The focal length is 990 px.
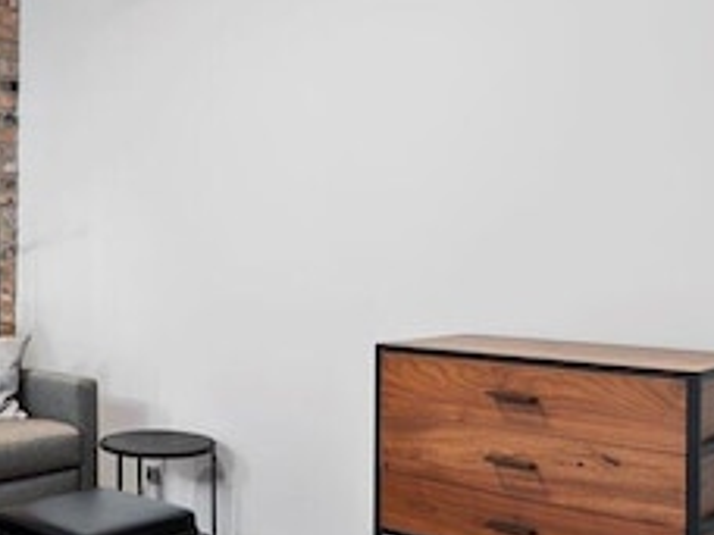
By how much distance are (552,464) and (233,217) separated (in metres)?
1.57

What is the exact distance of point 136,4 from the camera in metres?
3.79

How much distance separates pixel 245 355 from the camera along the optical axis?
3.46 m

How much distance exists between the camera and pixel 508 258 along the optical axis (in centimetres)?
291

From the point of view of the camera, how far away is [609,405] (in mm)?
2254

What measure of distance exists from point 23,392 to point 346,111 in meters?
1.59

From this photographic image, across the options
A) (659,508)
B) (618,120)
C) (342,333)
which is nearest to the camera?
(659,508)

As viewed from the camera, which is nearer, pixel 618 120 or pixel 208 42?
pixel 618 120

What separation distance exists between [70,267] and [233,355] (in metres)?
1.00

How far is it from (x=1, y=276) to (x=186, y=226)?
1.11 meters

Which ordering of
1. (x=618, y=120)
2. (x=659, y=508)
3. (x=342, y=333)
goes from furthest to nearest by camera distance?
1. (x=342, y=333)
2. (x=618, y=120)
3. (x=659, y=508)

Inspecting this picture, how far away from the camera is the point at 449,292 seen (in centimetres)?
301

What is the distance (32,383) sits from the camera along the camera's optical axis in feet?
11.7

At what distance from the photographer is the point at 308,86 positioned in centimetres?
330

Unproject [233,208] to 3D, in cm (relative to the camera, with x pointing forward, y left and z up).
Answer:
(350, 45, 21)

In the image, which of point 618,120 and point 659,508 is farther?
point 618,120

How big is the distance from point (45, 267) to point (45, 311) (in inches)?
7.6

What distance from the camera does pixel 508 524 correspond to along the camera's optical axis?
2383 mm

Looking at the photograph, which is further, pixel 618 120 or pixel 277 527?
pixel 277 527

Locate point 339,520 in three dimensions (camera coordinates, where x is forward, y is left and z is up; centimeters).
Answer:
(323, 7, -80)

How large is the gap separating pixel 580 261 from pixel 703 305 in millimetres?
306

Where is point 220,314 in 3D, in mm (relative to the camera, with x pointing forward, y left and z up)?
(3535, 494, -167)

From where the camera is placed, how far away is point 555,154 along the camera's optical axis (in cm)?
283
